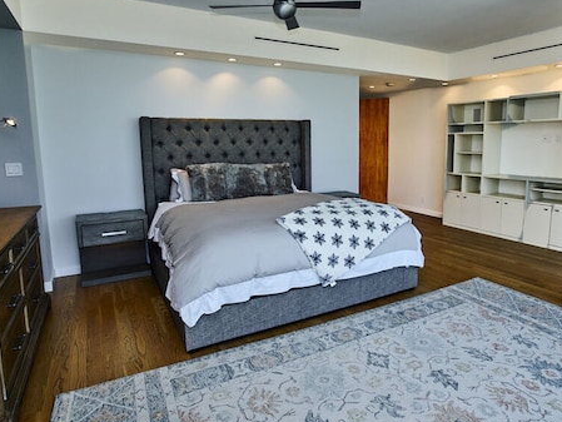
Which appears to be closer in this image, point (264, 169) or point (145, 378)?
point (145, 378)

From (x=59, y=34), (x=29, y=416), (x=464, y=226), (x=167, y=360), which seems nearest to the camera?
(x=29, y=416)

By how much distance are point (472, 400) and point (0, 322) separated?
227cm

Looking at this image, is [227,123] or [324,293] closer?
[324,293]

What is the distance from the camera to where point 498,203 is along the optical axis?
4.81 m

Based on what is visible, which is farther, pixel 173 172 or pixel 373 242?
pixel 173 172

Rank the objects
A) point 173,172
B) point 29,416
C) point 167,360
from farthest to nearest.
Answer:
1. point 173,172
2. point 167,360
3. point 29,416

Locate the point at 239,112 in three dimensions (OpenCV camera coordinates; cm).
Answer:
(-46, -115, 446)

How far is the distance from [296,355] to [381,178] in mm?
5520

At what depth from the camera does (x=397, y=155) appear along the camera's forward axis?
271 inches

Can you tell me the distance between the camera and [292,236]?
2648mm

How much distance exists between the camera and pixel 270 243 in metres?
2.55

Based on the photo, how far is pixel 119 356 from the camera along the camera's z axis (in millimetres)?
2514

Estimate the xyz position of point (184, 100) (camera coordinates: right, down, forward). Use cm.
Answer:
(-101, -119, 420)

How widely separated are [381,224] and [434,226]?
3116 millimetres

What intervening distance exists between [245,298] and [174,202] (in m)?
1.85

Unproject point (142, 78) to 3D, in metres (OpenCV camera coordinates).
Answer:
(-1.38, -1.35, 4.01)

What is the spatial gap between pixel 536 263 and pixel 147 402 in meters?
3.79

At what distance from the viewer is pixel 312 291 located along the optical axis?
2.74 metres

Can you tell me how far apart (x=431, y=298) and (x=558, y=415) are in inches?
53.0

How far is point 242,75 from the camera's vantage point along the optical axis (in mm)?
4409

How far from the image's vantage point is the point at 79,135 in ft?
12.7

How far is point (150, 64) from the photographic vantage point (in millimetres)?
4006
